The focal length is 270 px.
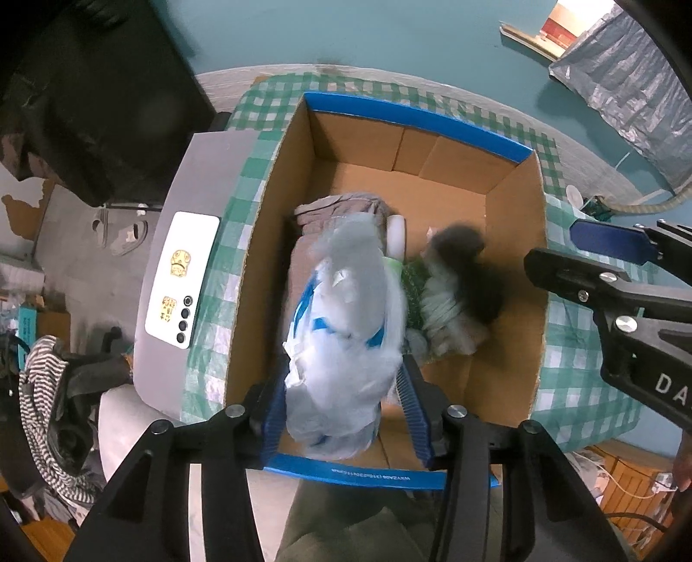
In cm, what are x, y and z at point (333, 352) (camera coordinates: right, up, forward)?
(-0.4, -2.4, 10.2)

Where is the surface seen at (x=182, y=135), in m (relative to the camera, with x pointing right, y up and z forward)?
(-0.624, 0.601, 0.752)

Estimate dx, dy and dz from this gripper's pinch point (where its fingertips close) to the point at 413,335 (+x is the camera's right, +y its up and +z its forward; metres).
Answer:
(0.063, -0.006, 0.102)

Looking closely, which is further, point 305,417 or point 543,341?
point 543,341

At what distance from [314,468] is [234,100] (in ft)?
3.974

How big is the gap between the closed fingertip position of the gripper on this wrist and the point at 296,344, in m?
0.033

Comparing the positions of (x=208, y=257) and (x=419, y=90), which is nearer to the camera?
(x=208, y=257)

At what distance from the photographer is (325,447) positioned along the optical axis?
109mm

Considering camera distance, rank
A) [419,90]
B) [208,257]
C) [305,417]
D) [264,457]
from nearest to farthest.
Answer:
[264,457] → [305,417] → [208,257] → [419,90]

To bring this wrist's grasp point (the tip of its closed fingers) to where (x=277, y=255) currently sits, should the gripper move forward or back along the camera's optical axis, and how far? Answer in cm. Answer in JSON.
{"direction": "forward", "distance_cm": 9.3}

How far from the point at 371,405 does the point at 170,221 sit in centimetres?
32.5

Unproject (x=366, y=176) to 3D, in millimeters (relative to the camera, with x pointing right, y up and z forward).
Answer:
(26, 134, 288)

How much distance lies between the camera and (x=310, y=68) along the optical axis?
655 mm

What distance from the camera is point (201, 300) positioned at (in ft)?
0.890

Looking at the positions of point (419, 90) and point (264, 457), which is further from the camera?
point (419, 90)

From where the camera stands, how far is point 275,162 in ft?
0.574

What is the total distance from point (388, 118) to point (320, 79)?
73.5 cm

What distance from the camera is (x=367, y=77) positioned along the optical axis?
2.161 ft

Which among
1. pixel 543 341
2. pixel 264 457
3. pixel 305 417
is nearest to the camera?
pixel 264 457

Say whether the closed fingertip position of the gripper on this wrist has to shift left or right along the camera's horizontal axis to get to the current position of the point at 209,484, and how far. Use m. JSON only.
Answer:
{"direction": "left", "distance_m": 0.033}

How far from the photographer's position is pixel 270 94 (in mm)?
676

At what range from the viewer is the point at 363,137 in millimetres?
236

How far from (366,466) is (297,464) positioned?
5.4cm

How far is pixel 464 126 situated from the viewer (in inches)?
7.17

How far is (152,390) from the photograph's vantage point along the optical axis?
0.256 meters

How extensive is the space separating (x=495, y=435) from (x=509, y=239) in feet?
0.725

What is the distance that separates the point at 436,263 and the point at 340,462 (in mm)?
189
